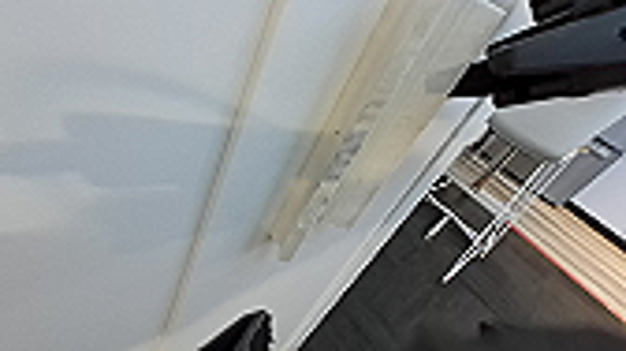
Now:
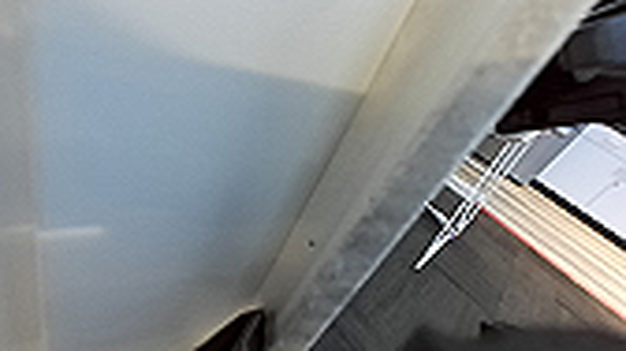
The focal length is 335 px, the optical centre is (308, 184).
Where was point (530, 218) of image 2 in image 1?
[564, 241]
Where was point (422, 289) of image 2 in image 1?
[448, 303]
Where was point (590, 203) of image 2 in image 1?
out of view
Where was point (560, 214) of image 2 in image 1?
[596, 239]
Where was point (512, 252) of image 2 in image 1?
[542, 273]
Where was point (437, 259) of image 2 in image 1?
[464, 275]
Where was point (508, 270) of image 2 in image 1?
[537, 292]
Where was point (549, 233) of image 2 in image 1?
[583, 258]
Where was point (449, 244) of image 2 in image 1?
[476, 261]
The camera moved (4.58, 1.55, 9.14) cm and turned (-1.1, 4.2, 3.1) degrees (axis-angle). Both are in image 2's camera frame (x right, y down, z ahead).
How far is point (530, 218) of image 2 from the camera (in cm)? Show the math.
Same point in image 1: (564, 241)
Lens distortion: small
With the camera's turn undone = (564, 241) rotated by (1.1, -4.2, -3.1) degrees = (529, 219)
Disparity in x = 529 - 530 = -1 px, too small to triangulate
Depth: about 290.5 cm
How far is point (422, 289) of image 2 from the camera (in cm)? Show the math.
Same point in image 1: (448, 303)
Lens distortion: small
With the camera's turn undone = (448, 303) rotated by (1.1, -4.2, -3.1) degrees = (425, 286)
Disparity in x = 425 - 422 = 3 px, too small to triangulate
Depth: about 160.7 cm
